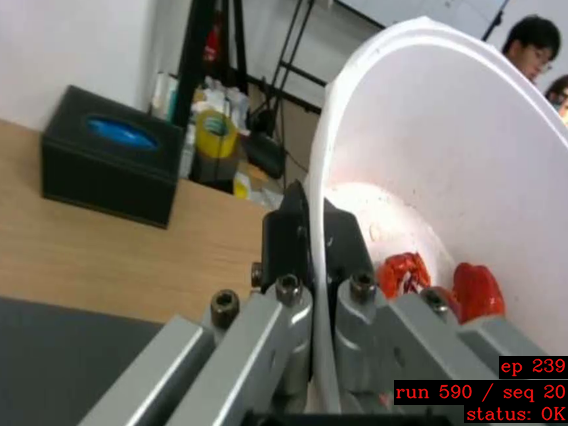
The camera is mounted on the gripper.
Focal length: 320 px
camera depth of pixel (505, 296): 0.229 metres.
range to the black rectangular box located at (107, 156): 0.488 metres.
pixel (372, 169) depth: 0.222 metres.
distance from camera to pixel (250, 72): 2.878 metres.
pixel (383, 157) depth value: 0.219 metres.
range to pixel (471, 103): 0.200 metres.
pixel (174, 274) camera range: 0.538 metres.
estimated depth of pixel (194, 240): 0.597 metres.
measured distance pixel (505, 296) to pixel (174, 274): 0.463 metres.
